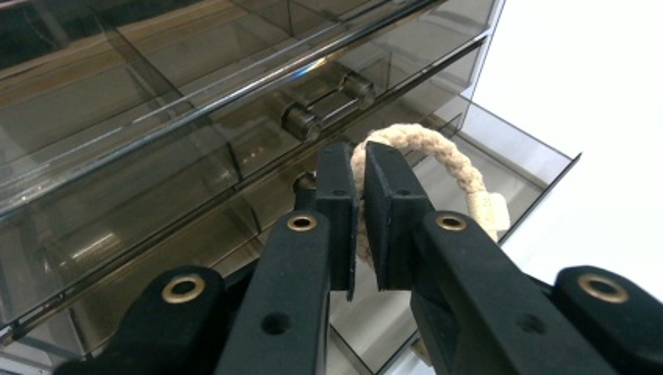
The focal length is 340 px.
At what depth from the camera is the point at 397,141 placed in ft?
0.36

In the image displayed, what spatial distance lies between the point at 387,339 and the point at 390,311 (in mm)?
13

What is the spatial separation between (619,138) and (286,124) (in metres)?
0.23

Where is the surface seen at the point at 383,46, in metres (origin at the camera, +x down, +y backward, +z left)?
(-0.053, -0.126, -0.019)

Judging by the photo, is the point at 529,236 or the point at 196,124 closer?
the point at 196,124

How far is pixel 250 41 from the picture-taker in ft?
0.67

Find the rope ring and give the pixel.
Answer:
(443, 157)

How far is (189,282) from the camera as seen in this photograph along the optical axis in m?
0.06

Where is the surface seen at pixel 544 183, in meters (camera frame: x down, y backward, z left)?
(-0.003, -0.199, -0.125)

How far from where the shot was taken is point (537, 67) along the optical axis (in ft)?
0.91

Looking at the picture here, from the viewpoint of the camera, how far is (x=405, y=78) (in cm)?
14.9

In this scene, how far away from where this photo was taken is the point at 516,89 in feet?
0.85

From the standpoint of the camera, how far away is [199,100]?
9.4 cm

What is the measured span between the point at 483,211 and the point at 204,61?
0.17 m

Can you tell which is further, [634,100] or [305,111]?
[634,100]

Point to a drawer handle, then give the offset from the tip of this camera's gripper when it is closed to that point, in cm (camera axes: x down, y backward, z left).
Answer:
[329,107], offset (-3.0, -0.4, 1.1)

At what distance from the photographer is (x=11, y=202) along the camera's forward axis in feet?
0.24

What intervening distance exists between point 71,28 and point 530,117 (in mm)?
277

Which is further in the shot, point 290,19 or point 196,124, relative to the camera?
point 290,19
